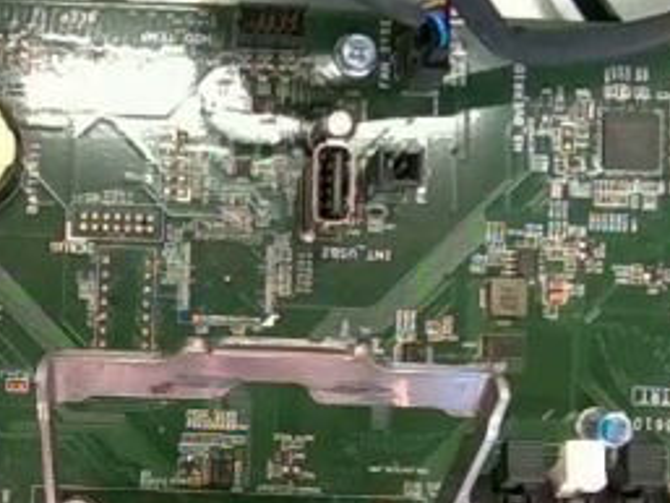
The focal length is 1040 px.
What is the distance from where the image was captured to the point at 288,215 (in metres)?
0.194

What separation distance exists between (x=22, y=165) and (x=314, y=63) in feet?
0.188

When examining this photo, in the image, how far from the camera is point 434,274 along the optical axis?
0.198 meters

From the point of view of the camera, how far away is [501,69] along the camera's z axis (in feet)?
0.678

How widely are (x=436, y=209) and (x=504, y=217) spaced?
1.3 centimetres

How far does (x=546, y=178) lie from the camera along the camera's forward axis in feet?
0.671

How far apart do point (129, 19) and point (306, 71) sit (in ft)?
0.112

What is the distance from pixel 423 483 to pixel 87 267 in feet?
0.240

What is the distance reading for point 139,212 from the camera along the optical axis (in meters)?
0.189

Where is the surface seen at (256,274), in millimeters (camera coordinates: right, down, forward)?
(-15, 4, 191)

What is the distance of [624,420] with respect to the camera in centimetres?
19.2

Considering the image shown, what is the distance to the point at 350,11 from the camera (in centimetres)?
20.3

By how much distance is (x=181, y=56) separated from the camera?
0.195 metres

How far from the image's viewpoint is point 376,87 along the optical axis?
201 millimetres

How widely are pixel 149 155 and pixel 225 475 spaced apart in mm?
60

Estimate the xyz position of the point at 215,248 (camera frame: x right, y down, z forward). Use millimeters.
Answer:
(-22, 0, 191)

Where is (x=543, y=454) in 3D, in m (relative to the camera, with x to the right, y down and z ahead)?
(0.035, 0.035, 0.180)

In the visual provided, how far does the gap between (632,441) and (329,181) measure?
0.068 m
